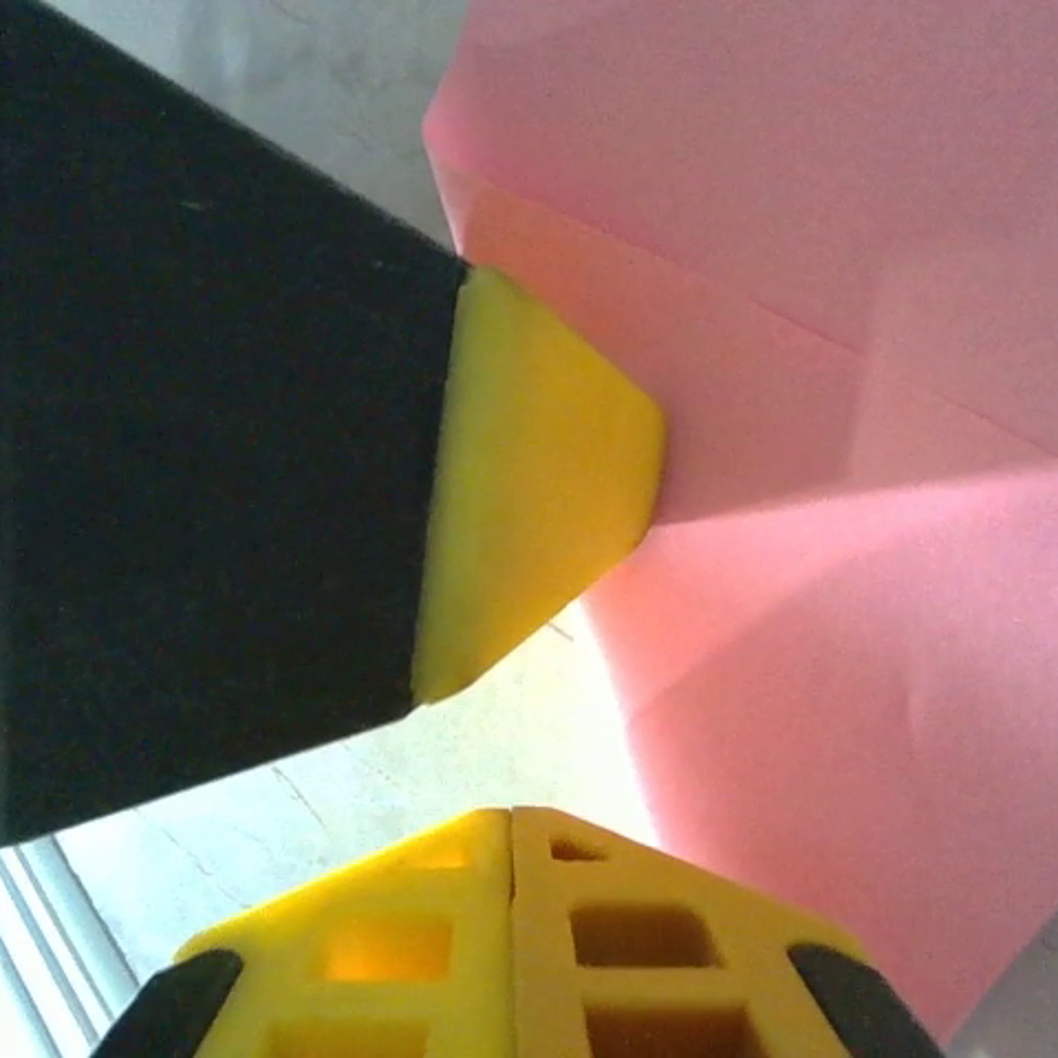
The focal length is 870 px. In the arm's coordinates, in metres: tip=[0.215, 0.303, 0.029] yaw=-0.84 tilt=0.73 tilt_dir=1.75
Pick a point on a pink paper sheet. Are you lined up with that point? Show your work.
Pink paper sheet: at (909, 627)
Going straight down, the gripper lands at: (610, 797)
Gap right in the image: about 0.035 m
Gap up in the image: about 0.025 m
Image right, in the arm's axes = (cos(yaw), sin(yaw)) = (cos(-0.84), sin(-0.84)) = (0.667, -0.745)
Image up, in the arm's axes = (-sin(yaw), cos(yaw)) = (0.745, 0.667)
Move = gap right * image right + gap up * image up = 0.035 * (0.667, -0.745) + 0.025 * (0.745, 0.667) = (0.042, -0.009) m
New position = tip + move = (0.215, 0.303) + (0.042, -0.009) = (0.257, 0.294) m
Distance to move = sqrt(0.042^2 + (-0.009)^2) = 0.043 m
Lined up (within 0.02 m)? 0.043 >= 0.02, so no
